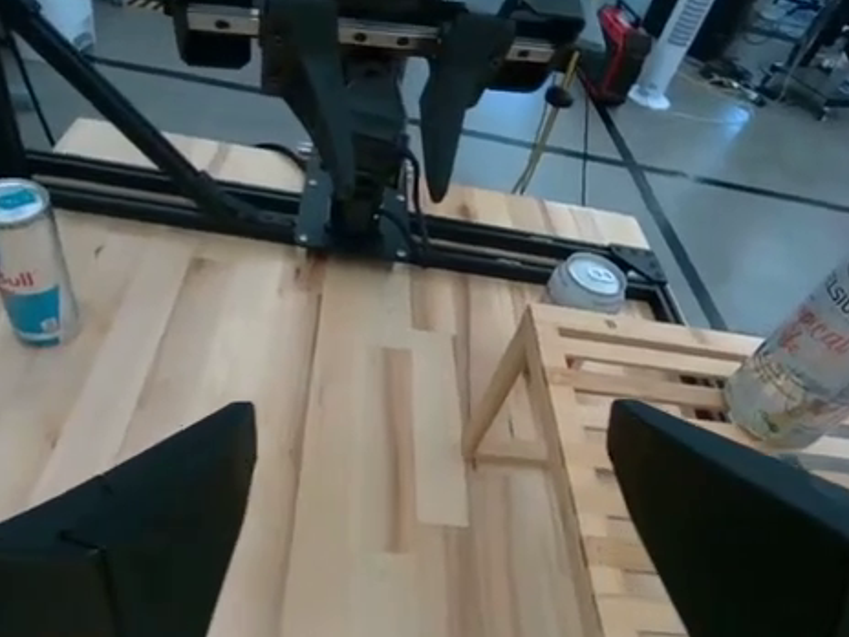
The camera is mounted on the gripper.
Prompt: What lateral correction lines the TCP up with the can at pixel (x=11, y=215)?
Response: left: 27.3 cm

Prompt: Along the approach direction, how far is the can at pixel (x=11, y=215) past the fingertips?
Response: 31.8 cm

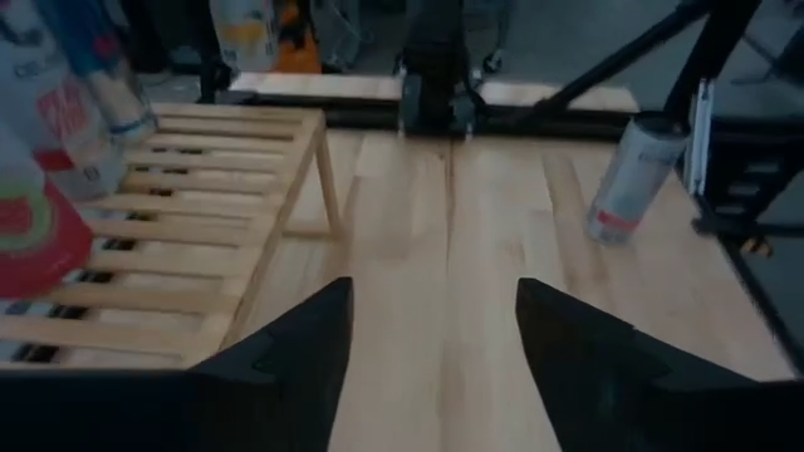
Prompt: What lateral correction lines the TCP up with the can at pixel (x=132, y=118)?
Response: left: 24.4 cm

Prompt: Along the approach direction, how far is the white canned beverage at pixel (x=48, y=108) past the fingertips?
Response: 16.9 cm

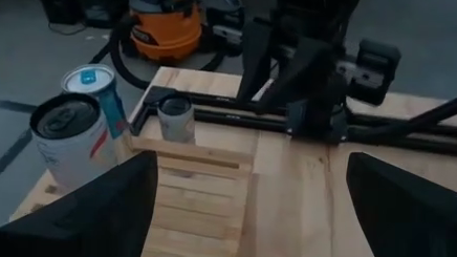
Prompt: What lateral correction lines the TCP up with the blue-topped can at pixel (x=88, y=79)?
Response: left: 15.5 cm

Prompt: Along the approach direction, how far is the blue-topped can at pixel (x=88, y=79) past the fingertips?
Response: 23.8 cm

